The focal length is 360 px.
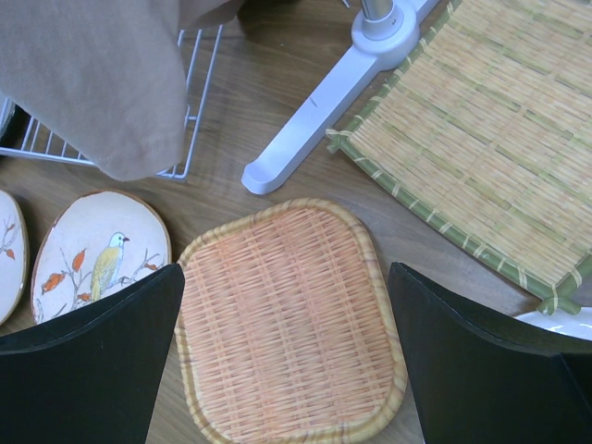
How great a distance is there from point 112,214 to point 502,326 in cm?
41.1

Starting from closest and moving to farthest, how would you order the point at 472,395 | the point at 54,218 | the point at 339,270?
1. the point at 472,395
2. the point at 339,270
3. the point at 54,218

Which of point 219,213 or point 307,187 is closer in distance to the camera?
point 307,187

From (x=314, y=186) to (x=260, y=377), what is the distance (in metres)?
0.178

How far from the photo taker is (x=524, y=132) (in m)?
0.279

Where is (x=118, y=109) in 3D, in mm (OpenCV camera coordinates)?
(-107, -68, 214)

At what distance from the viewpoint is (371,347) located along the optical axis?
0.283 m

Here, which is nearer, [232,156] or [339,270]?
[339,270]

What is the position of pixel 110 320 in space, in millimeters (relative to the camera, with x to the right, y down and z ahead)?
(-48, 25, 92)

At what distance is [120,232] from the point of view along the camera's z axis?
399 millimetres

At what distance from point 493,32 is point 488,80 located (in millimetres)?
42

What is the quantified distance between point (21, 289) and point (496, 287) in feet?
1.654

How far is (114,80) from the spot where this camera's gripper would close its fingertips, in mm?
155

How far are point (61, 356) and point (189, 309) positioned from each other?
0.283 meters

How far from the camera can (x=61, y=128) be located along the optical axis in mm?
194

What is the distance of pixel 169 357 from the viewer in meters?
0.366

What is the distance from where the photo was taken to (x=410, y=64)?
1.037 feet

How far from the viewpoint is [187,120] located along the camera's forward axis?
40.2 cm

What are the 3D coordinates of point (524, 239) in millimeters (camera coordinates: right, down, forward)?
(165, 11, 263)

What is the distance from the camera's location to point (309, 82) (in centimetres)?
35.9

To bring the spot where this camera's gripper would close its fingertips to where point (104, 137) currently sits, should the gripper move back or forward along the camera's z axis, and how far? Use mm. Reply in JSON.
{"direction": "forward", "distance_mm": 65}

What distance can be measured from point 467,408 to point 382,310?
202mm

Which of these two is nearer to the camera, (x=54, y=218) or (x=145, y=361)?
(x=145, y=361)

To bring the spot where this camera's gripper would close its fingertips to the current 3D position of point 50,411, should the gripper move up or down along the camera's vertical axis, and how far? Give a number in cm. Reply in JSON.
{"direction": "down", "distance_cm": 1.7}

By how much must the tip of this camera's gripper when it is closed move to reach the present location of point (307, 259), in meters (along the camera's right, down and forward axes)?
(0.014, 0.011, 0.168)

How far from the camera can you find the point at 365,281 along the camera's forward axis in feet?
0.950

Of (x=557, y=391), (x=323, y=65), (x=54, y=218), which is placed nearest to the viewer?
(x=557, y=391)
